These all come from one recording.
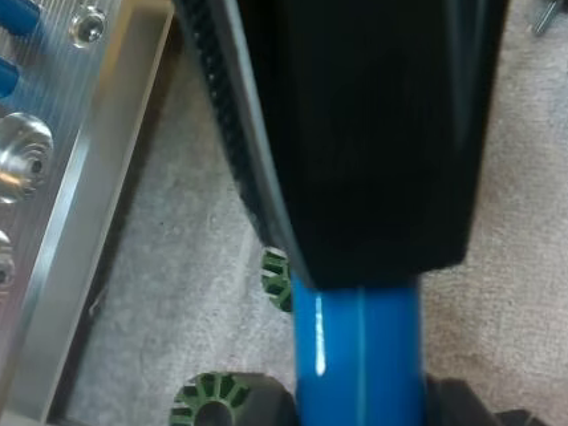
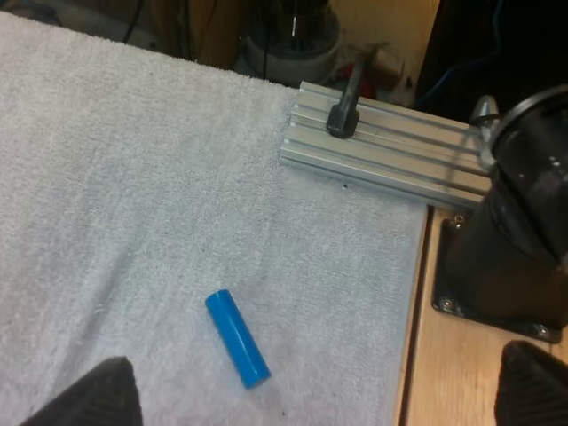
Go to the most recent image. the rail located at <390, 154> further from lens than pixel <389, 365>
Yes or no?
yes

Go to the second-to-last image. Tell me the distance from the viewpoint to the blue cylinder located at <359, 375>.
8.6 cm

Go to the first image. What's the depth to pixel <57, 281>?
35.4 cm

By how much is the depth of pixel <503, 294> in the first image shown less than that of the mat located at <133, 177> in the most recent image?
8.8 cm

